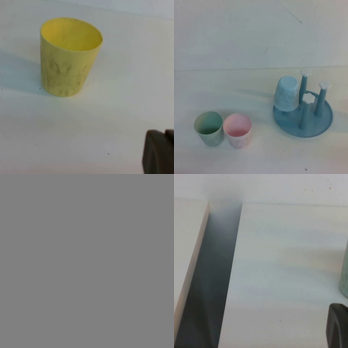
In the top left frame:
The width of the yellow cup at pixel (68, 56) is 68 mm.
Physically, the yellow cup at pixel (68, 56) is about 104 mm in length.
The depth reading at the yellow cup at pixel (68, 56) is 272 mm.
